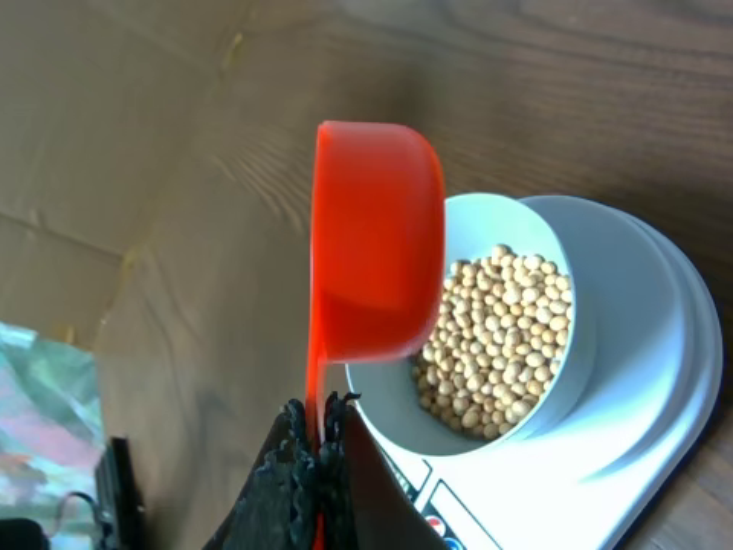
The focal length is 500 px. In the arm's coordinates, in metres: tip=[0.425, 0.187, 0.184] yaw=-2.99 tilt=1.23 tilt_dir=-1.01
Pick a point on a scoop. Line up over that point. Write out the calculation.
Scoop: pixel (377, 196)
Going straight down, the gripper lands at: (663, 543)
Offset right in the image: about 0.026 m (measured in the arm's xy plane; from this camera angle, the point appears left of the landing spot)
Offset up in the image: about 0.047 m
Image right, in the arm's axes = (cos(yaw), sin(yaw)) = (cos(-2.99), sin(-2.99)) = (-0.989, -0.151)
Image up, in the arm's axes = (-sin(yaw), cos(yaw)) = (0.151, -0.989)
Move = offset right * image right + offset up * image up = 0.026 * (-0.989, -0.151) + 0.047 * (0.151, -0.989) = (-0.019, -0.050) m
New position = tip + move = (0.425, 0.187) + (-0.019, -0.050) = (0.406, 0.137) m
Distance to move = sqrt((-0.019)^2 + (-0.050)^2) = 0.053 m
Lined up to begin with (within 0.02 m)? 0.053 >= 0.02, so no
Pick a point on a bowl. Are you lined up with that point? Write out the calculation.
Bowl: pixel (489, 220)
Going straight down, the gripper lands at: (663, 543)
Offset right in the image: about -0.002 m
Offset up in the image: about 0.130 m
Image right, in the arm's axes = (cos(yaw), sin(yaw)) = (cos(-2.99), sin(-2.99)) = (-0.989, -0.151)
Image up, in the arm's axes = (-sin(yaw), cos(yaw)) = (0.151, -0.989)
Move = offset right * image right + offset up * image up = -0.002 * (-0.989, -0.151) + 0.130 * (0.151, -0.989) = (0.022, -0.128) m
New position = tip + move = (0.425, 0.187) + (0.022, -0.128) = (0.447, 0.059) m
Distance to move = sqrt(0.022^2 + (-0.128)^2) = 0.130 m
Lined up (within 0.02 m)? 0.130 >= 0.02, so no
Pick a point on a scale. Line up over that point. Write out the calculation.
Scale: pixel (550, 491)
Going straight down, the gripper lands at: (663, 543)
Offset right in the image: about -0.030 m
Offset up in the image: about 0.022 m
Image right, in the arm's axes = (cos(yaw), sin(yaw)) = (cos(-2.99), sin(-2.99)) = (-0.989, -0.151)
Image up, in the arm's axes = (-sin(yaw), cos(yaw)) = (0.151, -0.989)
Move = offset right * image right + offset up * image up = -0.030 * (-0.989, -0.151) + 0.022 * (0.151, -0.989) = (0.033, -0.017) m
New position = tip + move = (0.425, 0.187) + (0.033, -0.017) = (0.458, 0.170) m
Distance to move = sqrt(0.033^2 + (-0.017)^2) = 0.037 m
Lined up to begin with (within 0.02 m)? 0.037 >= 0.02, so no
